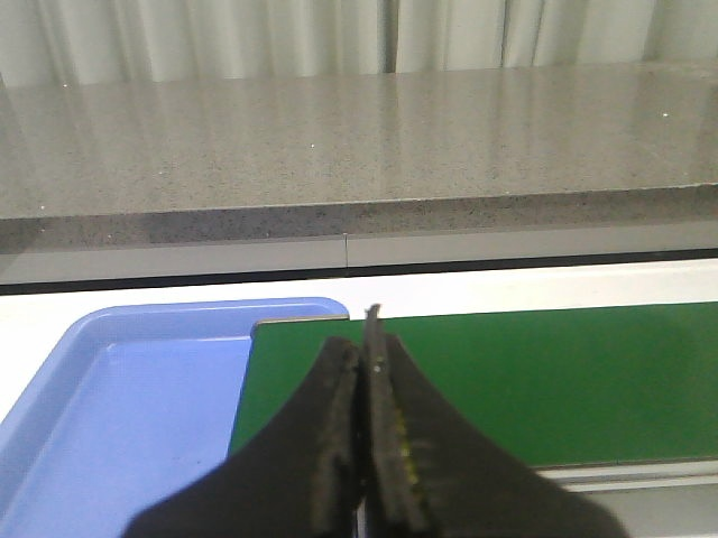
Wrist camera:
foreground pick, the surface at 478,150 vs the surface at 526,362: The surface at 526,362.
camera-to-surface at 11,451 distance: 402 millimeters.
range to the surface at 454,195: 599 millimeters.
